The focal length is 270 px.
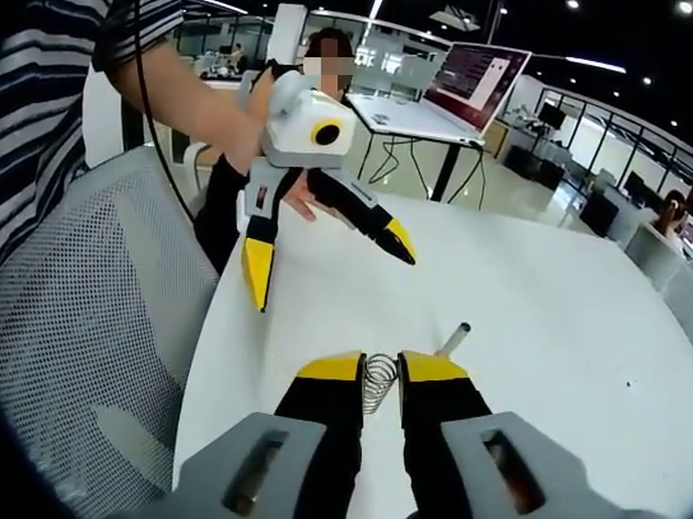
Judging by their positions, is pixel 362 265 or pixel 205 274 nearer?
pixel 205 274

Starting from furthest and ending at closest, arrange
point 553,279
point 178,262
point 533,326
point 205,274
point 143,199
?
point 553,279 > point 533,326 > point 205,274 > point 178,262 > point 143,199

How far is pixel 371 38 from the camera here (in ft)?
12.614

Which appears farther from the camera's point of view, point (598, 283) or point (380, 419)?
point (598, 283)

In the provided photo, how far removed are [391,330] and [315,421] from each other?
24.2 centimetres

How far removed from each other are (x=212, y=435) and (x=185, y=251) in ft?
0.610

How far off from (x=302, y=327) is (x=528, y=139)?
5144 millimetres

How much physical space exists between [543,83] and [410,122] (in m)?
5.959

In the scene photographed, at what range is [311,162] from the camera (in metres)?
0.232

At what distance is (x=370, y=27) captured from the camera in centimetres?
370.3

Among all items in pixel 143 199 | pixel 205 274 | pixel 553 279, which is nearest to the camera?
pixel 143 199

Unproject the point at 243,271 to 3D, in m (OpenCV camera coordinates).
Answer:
(-0.076, 0.009, 0.191)

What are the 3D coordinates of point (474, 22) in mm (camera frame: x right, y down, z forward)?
(1859, -3640, 2564)

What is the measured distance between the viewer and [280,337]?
0.263 meters

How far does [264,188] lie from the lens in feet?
0.709

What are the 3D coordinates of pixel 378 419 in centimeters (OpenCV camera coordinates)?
(2.6, 14.3, 21.0)

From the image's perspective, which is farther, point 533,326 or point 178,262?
point 533,326

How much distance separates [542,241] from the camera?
588mm

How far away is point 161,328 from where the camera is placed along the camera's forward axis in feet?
0.677

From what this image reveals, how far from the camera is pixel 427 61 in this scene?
12.953ft

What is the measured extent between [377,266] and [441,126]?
399mm

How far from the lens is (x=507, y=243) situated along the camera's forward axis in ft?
1.732

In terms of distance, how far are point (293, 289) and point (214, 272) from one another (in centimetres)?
10.5
